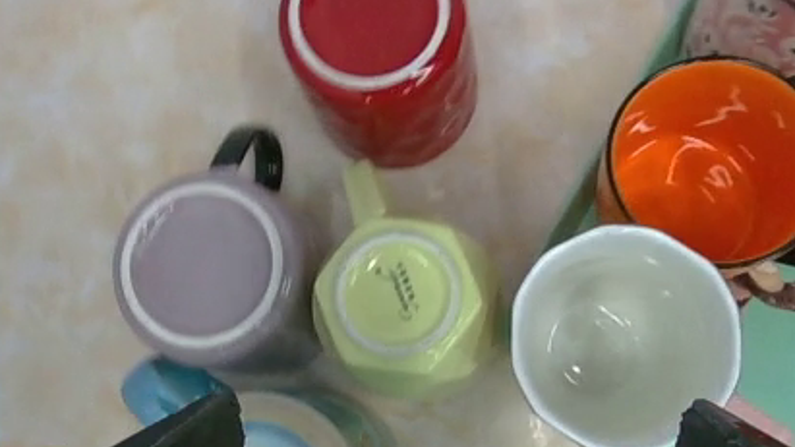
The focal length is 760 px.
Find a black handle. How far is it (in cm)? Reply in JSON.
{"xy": [252, 136], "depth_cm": 35.2}
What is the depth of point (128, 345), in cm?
40.2
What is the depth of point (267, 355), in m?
0.34
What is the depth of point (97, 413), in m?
0.40
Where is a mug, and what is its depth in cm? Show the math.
Location: (376, 41)
Edge pixels: (297, 74), (467, 21)
Size in the image = √((467 - 297)² + (74 - 21)²) = 178 px
True size ≈ 7.6 cm
Distance = focal length × true size / size in the image = 760 × 7.6 / 178 = 32.4 cm
